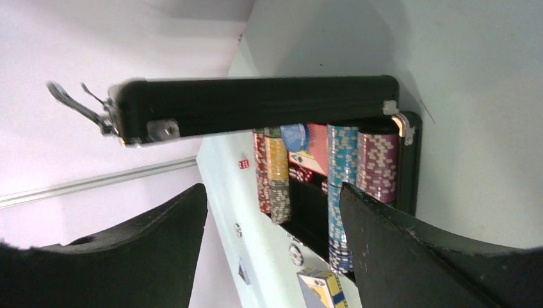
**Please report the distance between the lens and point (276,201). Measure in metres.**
0.447 metres

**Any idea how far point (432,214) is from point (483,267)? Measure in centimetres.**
25.0 centimetres

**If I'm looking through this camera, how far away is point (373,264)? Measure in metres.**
0.098 metres

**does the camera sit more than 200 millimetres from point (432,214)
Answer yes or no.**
yes

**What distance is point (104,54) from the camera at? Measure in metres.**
0.458 metres

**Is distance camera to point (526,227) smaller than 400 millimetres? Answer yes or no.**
yes

